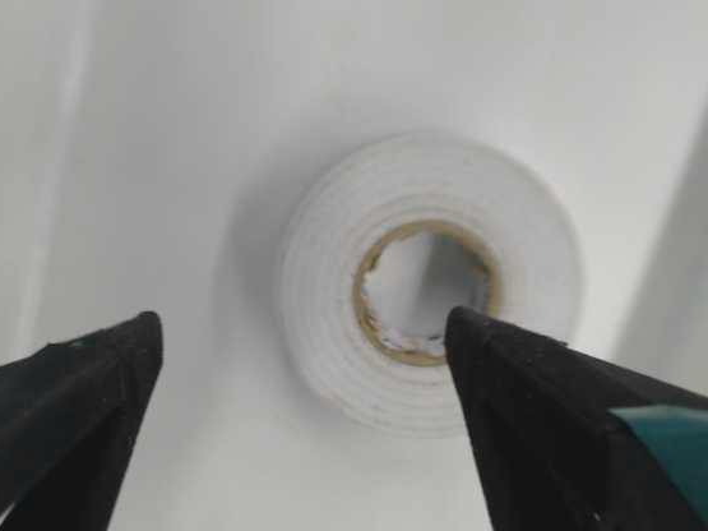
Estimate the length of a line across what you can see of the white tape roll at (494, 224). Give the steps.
Actual size ≈ 7.6 cm
Edges: (309, 382), (533, 175)
Apparent size = √((533 − 309)² + (382 − 175)²) = 305 px
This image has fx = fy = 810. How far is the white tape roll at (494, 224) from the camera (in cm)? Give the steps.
Depth = focal length × actual size ÷ apparent size = 810 × 7.6 ÷ 305 = 20.2 cm
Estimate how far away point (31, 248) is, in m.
0.225
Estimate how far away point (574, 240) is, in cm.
19.7
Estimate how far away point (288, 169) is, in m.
0.218
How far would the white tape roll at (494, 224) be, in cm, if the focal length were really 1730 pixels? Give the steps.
Depth = focal length × actual size ÷ apparent size = 1730 × 7.6 ÷ 305 = 43.1 cm
